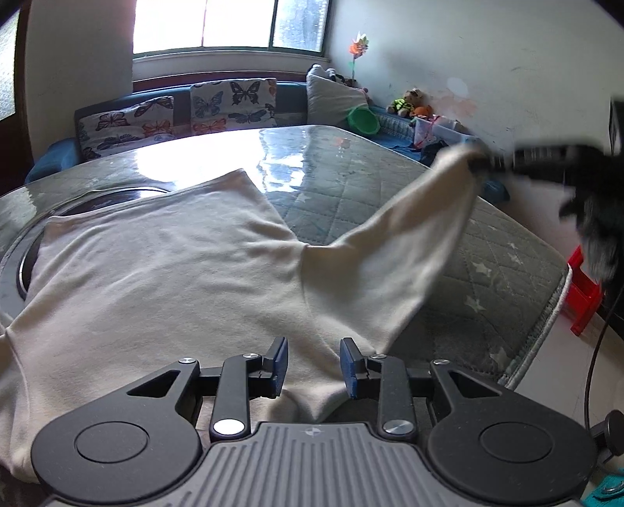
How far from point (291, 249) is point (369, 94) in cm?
278.8

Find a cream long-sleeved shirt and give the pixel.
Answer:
(156, 273)

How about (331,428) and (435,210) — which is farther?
(435,210)

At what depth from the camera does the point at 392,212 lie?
0.836 feet

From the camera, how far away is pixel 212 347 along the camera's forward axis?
0.177 m

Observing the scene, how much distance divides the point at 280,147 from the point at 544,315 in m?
0.534

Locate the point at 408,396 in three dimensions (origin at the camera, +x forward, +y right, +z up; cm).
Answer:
(7.6, 2.8, -3.6)

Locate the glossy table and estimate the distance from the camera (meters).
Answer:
(331, 163), 0.495 meters

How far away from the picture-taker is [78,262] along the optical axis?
0.715 feet

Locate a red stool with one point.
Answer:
[583, 292]

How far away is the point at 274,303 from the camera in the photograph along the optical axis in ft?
0.704

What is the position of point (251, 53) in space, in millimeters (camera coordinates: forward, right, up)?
(2101, -592, 2078)

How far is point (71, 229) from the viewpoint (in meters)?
0.257

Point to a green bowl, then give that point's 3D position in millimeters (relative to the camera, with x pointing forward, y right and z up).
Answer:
[365, 121], at (1998, 394, 1179)

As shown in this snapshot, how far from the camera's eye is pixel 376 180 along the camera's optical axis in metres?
0.458

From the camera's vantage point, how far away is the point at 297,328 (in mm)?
197

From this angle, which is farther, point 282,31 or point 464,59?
point 282,31

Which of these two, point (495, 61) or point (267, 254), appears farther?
point (495, 61)

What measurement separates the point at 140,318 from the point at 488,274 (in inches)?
13.75

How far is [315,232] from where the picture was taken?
0.308m

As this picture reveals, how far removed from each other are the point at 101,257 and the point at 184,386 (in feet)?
0.771
